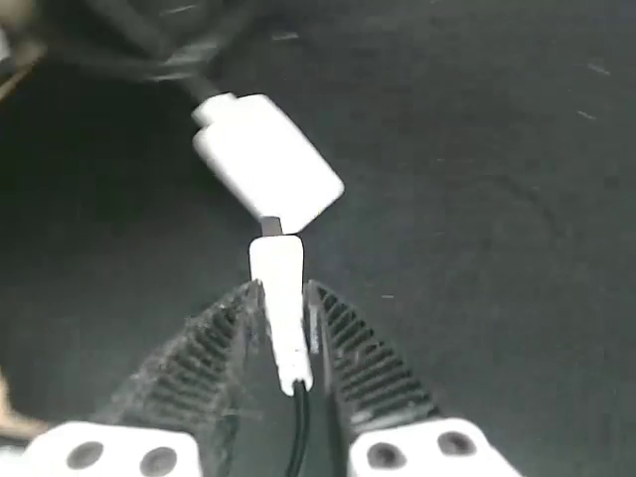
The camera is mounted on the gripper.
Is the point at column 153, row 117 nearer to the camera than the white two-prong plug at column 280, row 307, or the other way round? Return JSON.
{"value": "white two-prong plug at column 280, row 307"}
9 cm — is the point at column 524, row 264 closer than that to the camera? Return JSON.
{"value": false}
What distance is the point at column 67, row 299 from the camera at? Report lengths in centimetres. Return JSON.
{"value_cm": 17.1}
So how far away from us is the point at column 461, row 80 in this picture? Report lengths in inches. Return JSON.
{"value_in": 8.2}
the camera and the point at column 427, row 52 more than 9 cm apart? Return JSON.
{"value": true}
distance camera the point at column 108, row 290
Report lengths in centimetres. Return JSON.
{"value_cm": 17.5}
